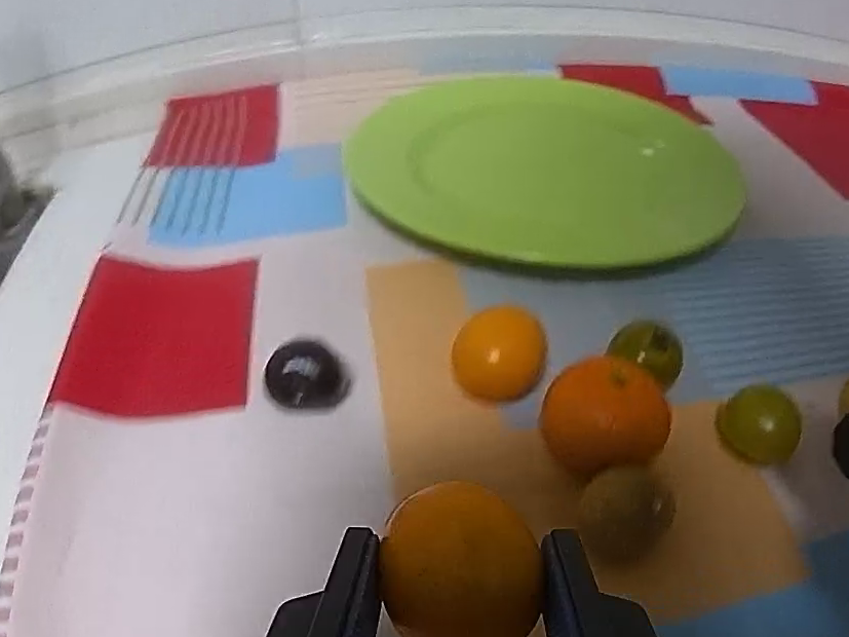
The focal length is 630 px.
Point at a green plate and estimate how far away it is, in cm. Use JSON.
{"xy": [555, 173], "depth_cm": 33.3}
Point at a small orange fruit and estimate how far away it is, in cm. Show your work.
Position in the image: (607, 414)
Endpoints: (540, 429), (665, 399)
Span in pixels = √((665 − 540)² + (429 − 399)²) = 129 px
Real span ≈ 4.0 cm
Depth = focal length × real span / span in pixels = 630 × 4.0 / 129 = 19.5 cm
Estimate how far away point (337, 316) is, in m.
0.256
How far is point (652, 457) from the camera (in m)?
0.190
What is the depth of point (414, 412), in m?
0.221
